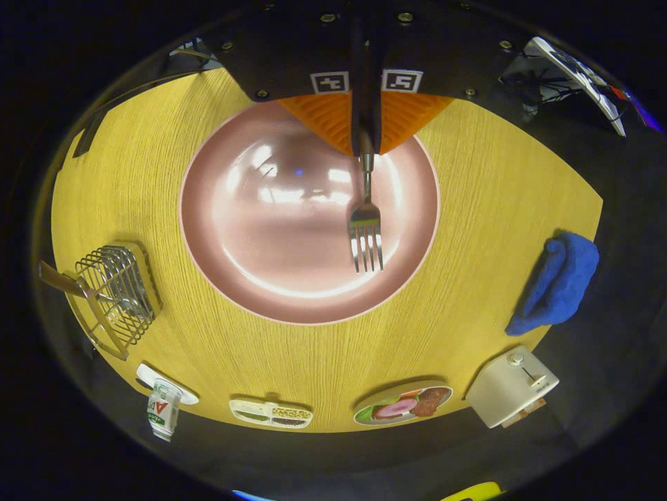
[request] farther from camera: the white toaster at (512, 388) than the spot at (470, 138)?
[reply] Yes
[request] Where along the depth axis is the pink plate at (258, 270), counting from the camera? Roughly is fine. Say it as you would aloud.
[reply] Nineteen centimetres
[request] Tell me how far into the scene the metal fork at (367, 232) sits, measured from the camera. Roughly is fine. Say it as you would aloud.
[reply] Eighteen centimetres
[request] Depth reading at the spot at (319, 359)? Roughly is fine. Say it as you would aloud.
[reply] Twenty-six centimetres
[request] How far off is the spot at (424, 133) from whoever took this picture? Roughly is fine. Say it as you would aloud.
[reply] Sixteen centimetres
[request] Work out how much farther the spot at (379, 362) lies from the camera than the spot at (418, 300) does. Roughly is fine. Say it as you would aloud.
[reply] Four centimetres
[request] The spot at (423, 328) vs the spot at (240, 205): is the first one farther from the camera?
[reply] Yes
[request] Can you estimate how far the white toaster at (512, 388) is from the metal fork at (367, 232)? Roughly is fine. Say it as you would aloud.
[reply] Forty centimetres
